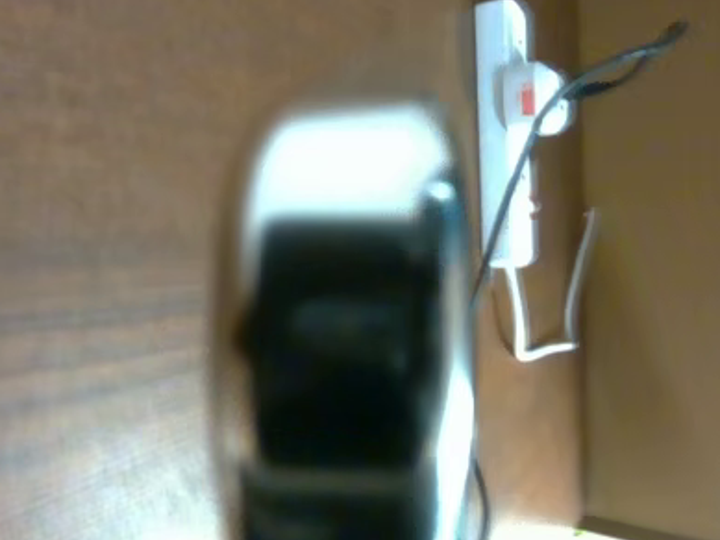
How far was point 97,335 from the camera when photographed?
188 mm

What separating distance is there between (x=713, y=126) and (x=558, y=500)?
515mm

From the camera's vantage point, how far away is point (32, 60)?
6.81 inches

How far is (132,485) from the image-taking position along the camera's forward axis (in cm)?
19.7

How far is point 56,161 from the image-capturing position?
0.178 m

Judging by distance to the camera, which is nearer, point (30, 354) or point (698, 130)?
point (30, 354)

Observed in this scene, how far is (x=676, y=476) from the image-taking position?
31.14 inches

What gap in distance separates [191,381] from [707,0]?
841 millimetres

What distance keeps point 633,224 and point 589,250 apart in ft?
0.229

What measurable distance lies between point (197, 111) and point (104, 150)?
4.4 cm

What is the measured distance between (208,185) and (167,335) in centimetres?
5.8

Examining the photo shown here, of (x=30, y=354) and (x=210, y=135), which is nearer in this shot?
(x=30, y=354)

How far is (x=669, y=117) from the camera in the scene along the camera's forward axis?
0.793 meters

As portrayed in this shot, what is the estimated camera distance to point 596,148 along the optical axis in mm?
845

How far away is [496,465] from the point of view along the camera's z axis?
508 millimetres

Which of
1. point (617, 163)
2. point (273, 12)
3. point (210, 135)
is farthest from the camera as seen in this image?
point (617, 163)

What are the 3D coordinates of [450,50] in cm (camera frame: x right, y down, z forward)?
(6.4, -15.5, 42.7)

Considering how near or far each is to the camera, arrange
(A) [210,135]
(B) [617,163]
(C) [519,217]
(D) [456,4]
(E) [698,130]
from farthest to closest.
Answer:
(B) [617,163] → (E) [698,130] → (C) [519,217] → (D) [456,4] → (A) [210,135]

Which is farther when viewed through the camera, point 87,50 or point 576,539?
point 576,539

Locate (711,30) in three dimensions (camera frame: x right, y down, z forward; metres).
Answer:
(0.453, -0.309, 0.761)

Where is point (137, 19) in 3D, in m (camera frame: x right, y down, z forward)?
(-0.073, -0.083, 0.203)

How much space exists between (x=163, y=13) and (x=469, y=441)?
36.0 cm

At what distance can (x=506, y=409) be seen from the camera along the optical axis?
529 mm
